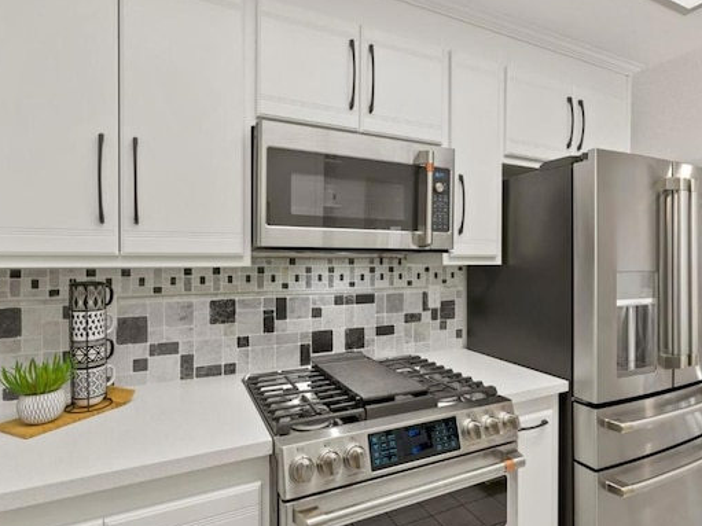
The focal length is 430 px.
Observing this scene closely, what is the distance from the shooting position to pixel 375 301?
2.02 metres

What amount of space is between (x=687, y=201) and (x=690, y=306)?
0.41 m

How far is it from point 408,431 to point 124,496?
0.73 meters

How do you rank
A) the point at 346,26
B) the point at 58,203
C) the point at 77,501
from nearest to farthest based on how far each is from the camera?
1. the point at 77,501
2. the point at 58,203
3. the point at 346,26

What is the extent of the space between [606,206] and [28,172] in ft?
5.98

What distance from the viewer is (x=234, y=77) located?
4.65 feet

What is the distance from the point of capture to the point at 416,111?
1.69 m

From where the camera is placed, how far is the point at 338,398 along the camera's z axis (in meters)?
1.41

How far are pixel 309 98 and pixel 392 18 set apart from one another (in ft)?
1.66

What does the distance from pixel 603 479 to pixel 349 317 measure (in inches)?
45.3

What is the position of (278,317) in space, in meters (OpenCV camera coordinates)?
(-0.30, 0.23, 1.83)

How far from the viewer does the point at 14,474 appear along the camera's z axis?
101 cm

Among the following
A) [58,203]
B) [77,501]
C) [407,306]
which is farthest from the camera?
[407,306]

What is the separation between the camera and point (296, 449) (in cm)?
112

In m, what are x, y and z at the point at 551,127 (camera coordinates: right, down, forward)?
(0.95, -0.64, 1.97)

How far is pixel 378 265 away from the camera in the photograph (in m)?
2.03

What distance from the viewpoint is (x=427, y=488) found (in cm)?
127

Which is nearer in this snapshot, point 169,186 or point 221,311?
point 169,186

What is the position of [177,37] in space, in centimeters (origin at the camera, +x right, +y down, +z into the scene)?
(-53, -69, 135)

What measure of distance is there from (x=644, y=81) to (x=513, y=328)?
5.71 ft

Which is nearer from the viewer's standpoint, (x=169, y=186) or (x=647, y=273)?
(x=169, y=186)

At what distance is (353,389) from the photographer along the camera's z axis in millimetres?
1414

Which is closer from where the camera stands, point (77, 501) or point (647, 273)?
point (77, 501)
